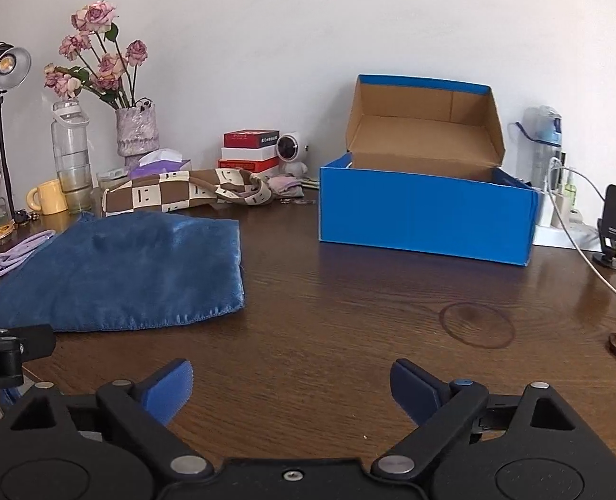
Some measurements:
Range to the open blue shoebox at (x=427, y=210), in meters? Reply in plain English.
Measured from the camera, the open blue shoebox at (x=427, y=210) is 0.420 m away.

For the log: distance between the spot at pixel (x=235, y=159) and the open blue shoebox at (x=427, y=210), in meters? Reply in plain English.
A straight line from the spot at pixel (x=235, y=159) to the open blue shoebox at (x=427, y=210) would be 0.542 m long.

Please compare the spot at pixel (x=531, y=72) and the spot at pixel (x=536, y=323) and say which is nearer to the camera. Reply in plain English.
Of the two, the spot at pixel (x=531, y=72) and the spot at pixel (x=536, y=323), the one nearest the camera is the spot at pixel (x=536, y=323).

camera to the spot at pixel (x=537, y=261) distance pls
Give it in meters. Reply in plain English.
The distance between the lens and the spot at pixel (x=537, y=261) is 0.430 m.

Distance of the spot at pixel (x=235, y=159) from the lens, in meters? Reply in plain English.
From the viewpoint of this photo, the spot at pixel (x=235, y=159) is 0.823 m away.

